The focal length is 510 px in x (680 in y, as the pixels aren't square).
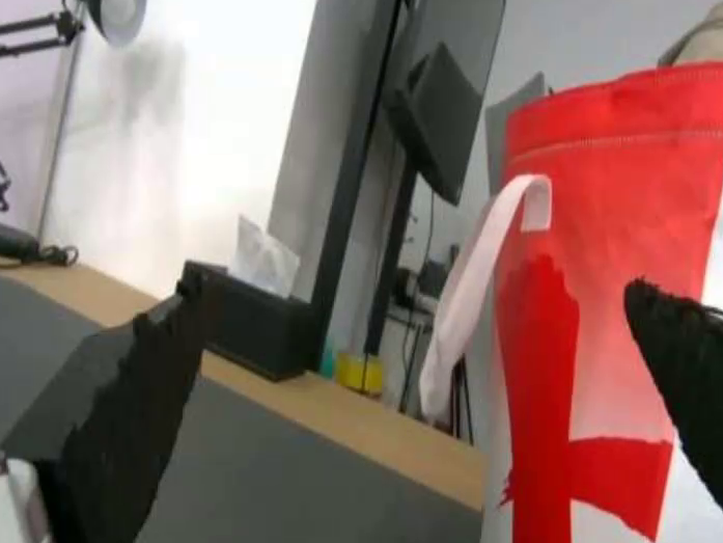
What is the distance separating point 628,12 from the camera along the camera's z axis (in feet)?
8.518

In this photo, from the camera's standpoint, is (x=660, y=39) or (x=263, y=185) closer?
(x=263, y=185)

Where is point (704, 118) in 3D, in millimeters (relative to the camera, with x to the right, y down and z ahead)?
(131, -44, 187)

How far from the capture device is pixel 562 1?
269.8 cm

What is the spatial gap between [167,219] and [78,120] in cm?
29.4

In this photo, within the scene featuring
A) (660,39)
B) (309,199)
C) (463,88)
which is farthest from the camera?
(660,39)

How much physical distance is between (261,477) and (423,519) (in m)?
0.157

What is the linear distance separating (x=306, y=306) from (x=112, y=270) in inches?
19.50

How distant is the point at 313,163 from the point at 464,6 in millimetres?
450

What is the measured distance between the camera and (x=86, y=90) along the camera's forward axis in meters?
1.153

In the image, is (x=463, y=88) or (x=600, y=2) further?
(x=600, y=2)

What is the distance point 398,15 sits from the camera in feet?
3.603

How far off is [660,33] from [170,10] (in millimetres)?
2486

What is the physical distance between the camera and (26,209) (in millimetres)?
1147

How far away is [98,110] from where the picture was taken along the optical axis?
1143 mm

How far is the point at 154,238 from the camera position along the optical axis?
108.6 centimetres

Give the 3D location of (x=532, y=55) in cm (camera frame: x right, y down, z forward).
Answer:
(93.8, -88.4, 273.8)

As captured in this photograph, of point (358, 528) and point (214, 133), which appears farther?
point (214, 133)

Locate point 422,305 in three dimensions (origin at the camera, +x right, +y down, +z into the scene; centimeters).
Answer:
(28.7, 11.9, 233.2)

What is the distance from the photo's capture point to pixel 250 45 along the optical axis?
1.033 meters

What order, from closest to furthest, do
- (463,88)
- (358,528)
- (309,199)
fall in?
(358,528)
(309,199)
(463,88)

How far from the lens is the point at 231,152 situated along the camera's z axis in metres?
1.038

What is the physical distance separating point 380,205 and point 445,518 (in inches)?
39.71
